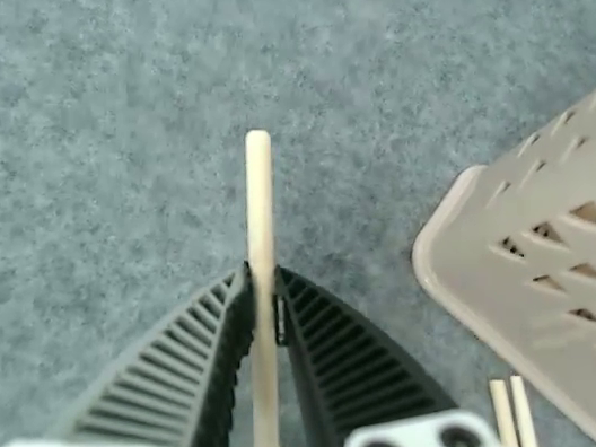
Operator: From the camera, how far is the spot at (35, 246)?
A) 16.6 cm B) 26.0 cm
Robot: A) 16.6 cm
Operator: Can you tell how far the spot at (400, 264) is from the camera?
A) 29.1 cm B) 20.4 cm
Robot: B) 20.4 cm
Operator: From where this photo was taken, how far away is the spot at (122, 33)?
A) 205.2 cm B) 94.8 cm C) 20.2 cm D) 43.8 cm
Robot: C) 20.2 cm
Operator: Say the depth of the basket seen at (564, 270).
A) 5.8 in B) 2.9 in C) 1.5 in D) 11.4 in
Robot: A) 5.8 in
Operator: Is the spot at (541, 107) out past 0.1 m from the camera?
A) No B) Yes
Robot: B) Yes
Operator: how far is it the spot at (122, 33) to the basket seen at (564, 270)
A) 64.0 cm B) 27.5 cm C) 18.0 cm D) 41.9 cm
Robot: C) 18.0 cm
